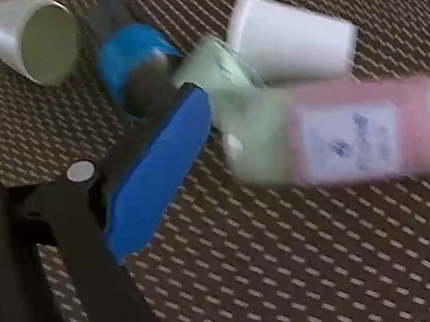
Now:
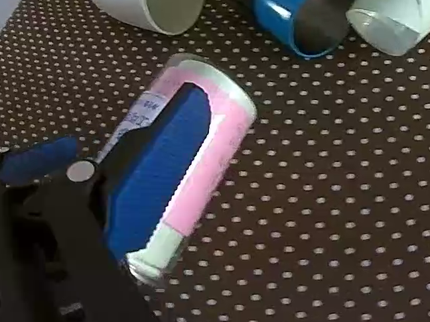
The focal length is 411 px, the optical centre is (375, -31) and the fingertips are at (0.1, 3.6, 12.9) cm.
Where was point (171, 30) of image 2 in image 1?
[42, 80]
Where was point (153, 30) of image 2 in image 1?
[30, 79]
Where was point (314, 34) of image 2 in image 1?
[146, 100]
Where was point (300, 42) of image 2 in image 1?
[134, 107]
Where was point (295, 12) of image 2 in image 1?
[125, 80]
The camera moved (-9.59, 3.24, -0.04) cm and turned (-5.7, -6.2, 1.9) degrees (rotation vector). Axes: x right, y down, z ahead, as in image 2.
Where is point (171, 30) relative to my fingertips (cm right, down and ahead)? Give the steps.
In image 1: (42, 80)
Lens distortion: too large to triangulate
Depth ≈ 32.6 cm
Right of the camera ≈ -17.9 cm
Down from the camera ≈ 5.3 cm
Offset = (right, down, depth) − fingertips = (-17.9, 5.3, 32.6) − (0.1, 3.6, 12.9) = (-18.0, 1.7, 19.7) cm
Between the fingers? no
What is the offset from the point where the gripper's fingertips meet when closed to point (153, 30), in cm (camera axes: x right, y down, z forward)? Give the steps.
In image 1: (30, 79)
Lens distortion: too large to triangulate
Depth ≈ 31.4 cm
Right of the camera ≈ -19.1 cm
Down from the camera ≈ 5.2 cm
Offset = (right, down, depth) − fingertips = (-19.1, 5.2, 31.4) − (0.1, 3.6, 12.9) = (-19.2, 1.6, 18.5) cm
Between the fingers? no
